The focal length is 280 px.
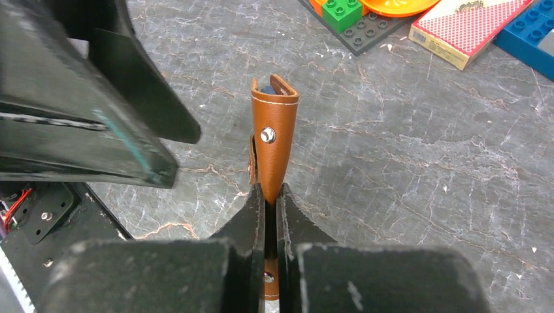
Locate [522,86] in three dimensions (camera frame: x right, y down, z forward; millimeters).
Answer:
(225, -65, 255)

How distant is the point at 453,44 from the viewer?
0.865ft

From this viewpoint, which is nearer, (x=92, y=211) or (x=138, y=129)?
(x=138, y=129)

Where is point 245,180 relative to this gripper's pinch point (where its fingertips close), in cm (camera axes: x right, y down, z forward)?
(-3.0, 0.7, 14.2)

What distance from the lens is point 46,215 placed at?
32.5 cm

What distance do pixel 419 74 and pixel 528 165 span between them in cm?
12.3

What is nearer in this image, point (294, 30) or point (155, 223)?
point (155, 223)

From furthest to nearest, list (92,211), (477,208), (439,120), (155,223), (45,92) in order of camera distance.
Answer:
1. (92,211)
2. (155,223)
3. (439,120)
4. (477,208)
5. (45,92)

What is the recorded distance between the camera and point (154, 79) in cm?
18.4

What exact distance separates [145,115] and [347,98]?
0.642 ft

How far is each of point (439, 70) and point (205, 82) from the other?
10.25 inches

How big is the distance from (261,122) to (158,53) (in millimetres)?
342

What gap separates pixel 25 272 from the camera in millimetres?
315

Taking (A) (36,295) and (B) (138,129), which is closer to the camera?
(B) (138,129)

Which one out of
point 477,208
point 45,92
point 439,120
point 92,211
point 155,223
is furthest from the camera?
point 92,211

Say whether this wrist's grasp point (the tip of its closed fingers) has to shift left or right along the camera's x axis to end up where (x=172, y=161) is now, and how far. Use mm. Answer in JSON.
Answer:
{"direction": "left", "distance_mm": 44}

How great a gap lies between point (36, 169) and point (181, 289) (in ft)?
0.38

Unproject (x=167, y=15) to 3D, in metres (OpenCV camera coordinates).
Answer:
(-0.158, -0.207, 0.410)

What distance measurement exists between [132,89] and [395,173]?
22.4 cm

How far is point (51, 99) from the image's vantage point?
0.10 meters

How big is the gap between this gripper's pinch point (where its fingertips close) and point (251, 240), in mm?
74

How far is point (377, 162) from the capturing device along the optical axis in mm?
265

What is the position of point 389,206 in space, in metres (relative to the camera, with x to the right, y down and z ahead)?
(0.101, 0.043, 0.249)

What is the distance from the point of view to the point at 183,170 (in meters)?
0.31

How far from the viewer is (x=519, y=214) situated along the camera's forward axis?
22.3 centimetres

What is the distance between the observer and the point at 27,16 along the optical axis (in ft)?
0.29

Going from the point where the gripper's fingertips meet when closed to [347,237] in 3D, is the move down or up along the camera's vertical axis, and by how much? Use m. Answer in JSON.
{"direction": "down", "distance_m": 0.054}
